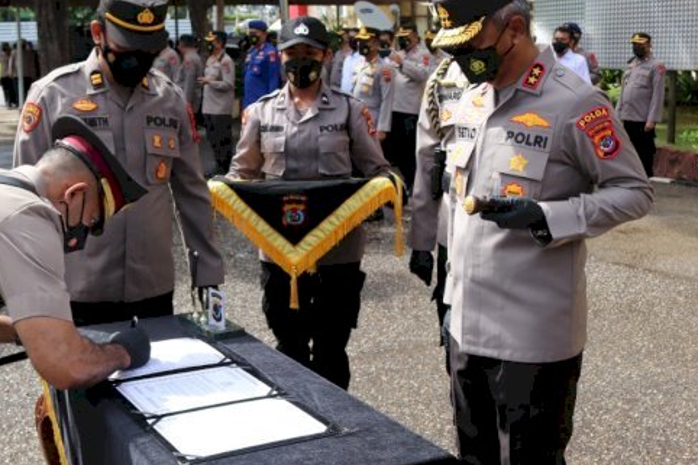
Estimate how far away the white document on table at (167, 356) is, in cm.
322.1
